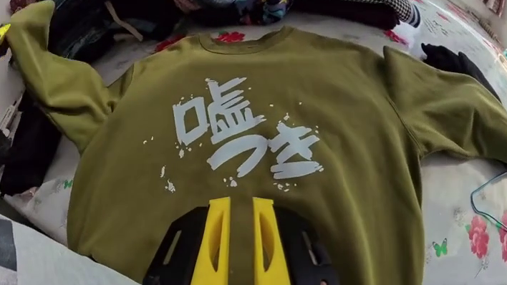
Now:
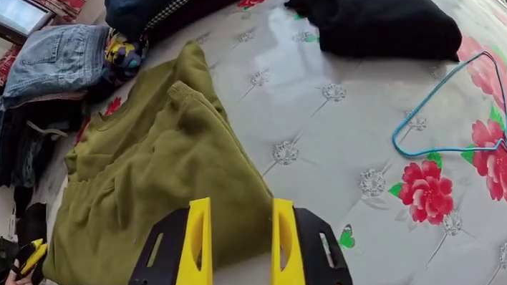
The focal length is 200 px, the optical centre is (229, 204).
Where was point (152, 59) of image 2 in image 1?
[294, 22]
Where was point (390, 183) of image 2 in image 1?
[466, 222]
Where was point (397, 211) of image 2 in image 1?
[465, 241]
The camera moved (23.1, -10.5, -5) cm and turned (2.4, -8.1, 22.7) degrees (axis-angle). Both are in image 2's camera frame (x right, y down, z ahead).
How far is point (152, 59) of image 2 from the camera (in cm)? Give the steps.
Same point in image 1: (294, 22)
Lens distortion: too large to triangulate
Depth by eye ≈ 43.6 cm
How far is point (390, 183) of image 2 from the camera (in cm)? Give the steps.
Same point in image 1: (466, 222)
Lens distortion: too large to triangulate
Depth by eye ≈ 18.7 cm
